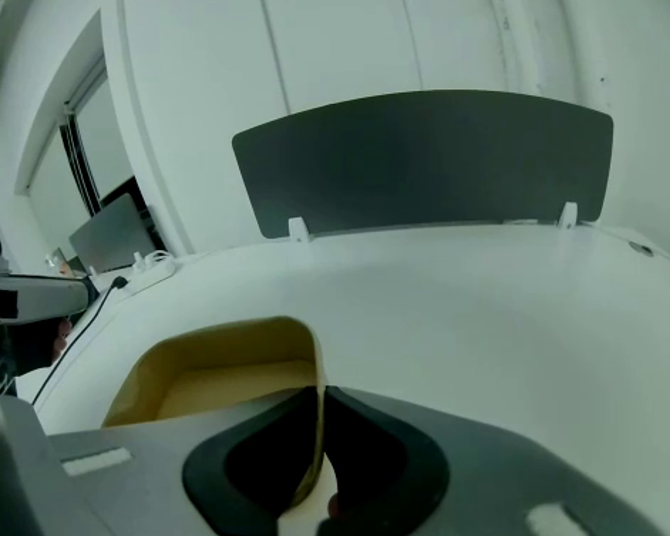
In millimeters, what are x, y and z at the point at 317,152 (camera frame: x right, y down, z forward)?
(-29, -213, 372)

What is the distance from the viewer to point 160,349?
151mm

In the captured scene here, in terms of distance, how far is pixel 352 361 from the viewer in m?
0.197

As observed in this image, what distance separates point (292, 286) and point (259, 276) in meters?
0.085

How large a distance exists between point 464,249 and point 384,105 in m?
0.273

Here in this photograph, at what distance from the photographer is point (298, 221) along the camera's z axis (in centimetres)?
44.7

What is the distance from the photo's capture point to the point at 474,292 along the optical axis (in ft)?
0.812

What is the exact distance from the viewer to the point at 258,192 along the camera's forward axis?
0.429m

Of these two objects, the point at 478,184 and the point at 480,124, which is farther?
the point at 478,184

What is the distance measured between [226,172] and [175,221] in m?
0.266

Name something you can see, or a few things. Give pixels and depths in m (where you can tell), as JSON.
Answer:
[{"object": "wall", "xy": [316, 381]}, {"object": "dark upright panel", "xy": [426, 158], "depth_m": 0.348}]

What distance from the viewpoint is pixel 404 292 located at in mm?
272

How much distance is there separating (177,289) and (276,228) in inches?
10.23

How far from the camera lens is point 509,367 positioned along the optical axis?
155mm

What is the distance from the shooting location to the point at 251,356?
0.152 m

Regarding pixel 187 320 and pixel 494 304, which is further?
pixel 187 320

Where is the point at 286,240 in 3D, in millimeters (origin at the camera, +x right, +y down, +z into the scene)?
(-114, -65, 497)

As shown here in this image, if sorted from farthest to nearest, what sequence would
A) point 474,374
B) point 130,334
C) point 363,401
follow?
point 130,334, point 474,374, point 363,401
